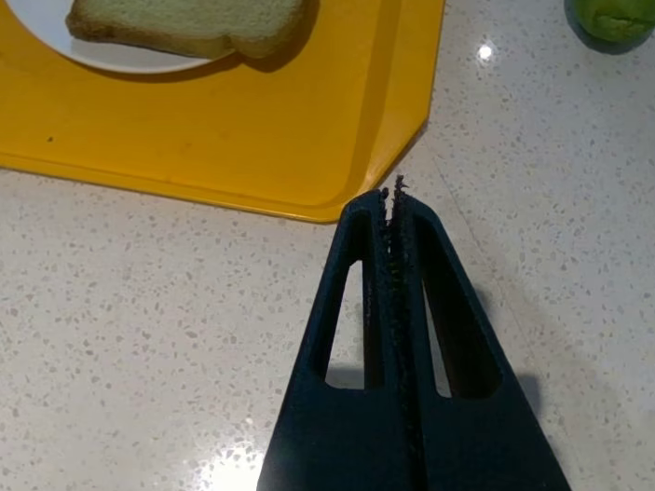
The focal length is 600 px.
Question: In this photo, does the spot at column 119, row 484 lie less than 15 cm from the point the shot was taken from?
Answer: nope

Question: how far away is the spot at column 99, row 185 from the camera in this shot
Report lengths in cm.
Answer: 34.3

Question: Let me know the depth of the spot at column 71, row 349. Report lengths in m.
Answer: 0.321

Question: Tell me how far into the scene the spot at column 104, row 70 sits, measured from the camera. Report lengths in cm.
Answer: 36.1

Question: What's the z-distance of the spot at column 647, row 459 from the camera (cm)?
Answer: 31.4

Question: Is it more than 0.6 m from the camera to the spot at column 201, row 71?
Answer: nope

